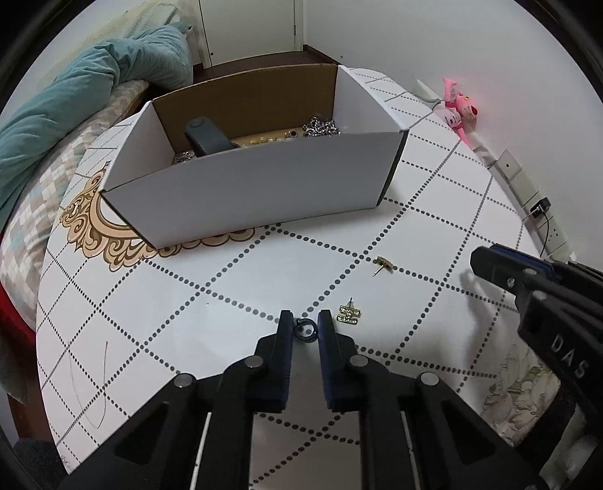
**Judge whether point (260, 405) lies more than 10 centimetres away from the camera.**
Nope

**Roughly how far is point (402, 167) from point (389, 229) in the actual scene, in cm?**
About 7.7 centimetres

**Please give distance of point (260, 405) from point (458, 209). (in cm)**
About 20.9 centimetres

